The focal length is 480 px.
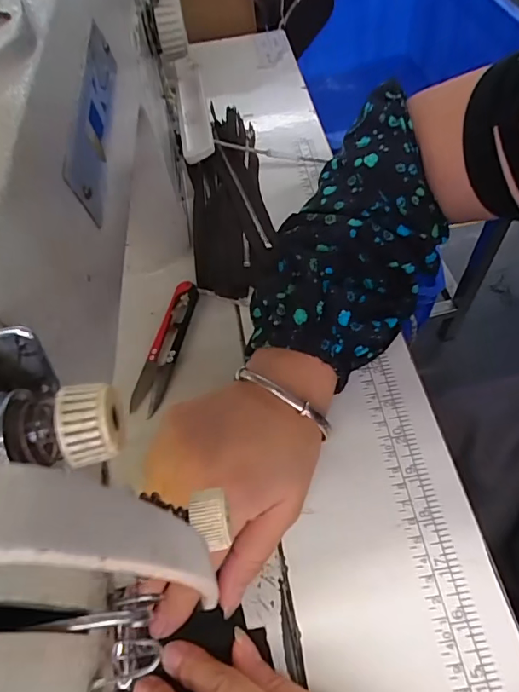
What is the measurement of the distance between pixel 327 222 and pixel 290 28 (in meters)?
0.410

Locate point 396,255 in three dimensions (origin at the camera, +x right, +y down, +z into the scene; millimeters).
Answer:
(89, -59, 309)

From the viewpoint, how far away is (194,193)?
427 millimetres

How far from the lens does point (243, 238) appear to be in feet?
1.257

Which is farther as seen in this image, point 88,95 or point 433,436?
point 433,436

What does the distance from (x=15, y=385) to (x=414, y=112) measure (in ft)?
1.088

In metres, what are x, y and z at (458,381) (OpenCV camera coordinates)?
(0.468, 0.083, 1.125)

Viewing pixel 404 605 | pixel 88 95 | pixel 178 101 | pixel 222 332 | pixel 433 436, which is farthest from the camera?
pixel 178 101

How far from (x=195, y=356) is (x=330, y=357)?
4.37 inches

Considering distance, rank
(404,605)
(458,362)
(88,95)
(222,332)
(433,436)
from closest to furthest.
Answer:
(88,95)
(404,605)
(433,436)
(222,332)
(458,362)

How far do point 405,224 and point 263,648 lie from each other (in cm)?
26.1

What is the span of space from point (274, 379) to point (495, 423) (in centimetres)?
29.2

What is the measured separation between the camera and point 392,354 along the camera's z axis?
0.325 metres

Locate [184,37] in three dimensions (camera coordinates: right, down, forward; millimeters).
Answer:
(-51, -207, 320)

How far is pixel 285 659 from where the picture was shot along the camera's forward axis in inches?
9.64

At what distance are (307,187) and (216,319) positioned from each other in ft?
0.520

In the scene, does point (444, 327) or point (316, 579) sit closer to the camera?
point (316, 579)

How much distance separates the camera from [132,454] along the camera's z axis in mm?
312

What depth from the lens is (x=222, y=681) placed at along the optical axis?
0.700ft

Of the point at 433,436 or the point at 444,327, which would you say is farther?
the point at 444,327

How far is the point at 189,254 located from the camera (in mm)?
393

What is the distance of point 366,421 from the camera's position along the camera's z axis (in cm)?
30.7

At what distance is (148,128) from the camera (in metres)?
0.296
